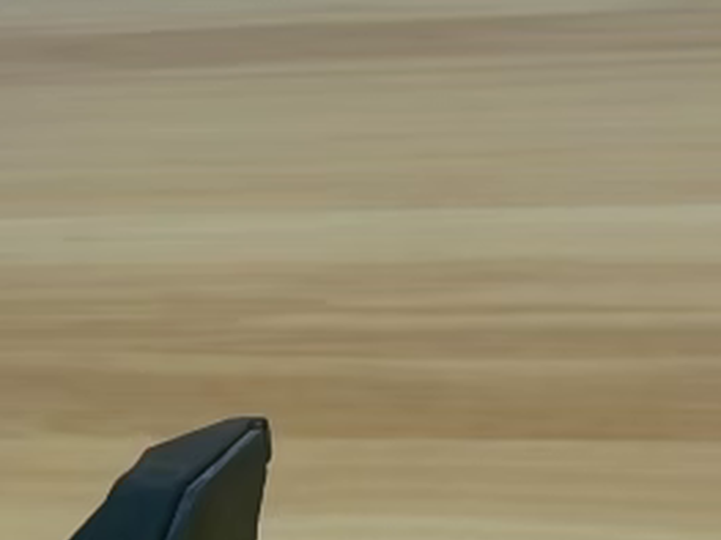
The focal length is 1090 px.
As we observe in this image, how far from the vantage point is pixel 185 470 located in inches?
4.03

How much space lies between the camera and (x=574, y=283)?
9.73 inches

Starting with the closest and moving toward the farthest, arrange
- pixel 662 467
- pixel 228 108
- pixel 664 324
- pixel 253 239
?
pixel 662 467
pixel 664 324
pixel 253 239
pixel 228 108

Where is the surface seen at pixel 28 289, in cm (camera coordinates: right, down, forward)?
(-8.1, 0.6, 28.2)

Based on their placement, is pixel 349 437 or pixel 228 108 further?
pixel 228 108

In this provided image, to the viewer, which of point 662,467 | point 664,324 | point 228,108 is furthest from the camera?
point 228,108

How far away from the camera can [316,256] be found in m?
0.274

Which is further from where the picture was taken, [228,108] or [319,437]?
[228,108]

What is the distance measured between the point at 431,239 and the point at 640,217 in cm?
5.2

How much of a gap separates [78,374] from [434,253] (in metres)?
0.087

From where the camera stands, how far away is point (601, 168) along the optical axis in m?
0.292

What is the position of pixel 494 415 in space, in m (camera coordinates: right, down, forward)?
(0.027, 0.029, 0.212)

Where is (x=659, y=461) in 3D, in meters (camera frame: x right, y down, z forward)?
(0.055, 0.035, 0.194)

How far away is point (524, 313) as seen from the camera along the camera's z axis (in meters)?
0.241

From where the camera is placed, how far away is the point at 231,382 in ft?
0.770

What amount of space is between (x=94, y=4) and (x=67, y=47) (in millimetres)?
44

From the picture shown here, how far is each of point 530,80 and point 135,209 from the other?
12.7 cm

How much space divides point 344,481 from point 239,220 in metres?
0.110

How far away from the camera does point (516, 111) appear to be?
329mm

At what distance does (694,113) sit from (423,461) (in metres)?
0.160

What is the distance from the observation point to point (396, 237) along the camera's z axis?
277 millimetres

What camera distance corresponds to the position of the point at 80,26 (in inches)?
17.54

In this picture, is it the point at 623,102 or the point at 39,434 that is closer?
the point at 39,434
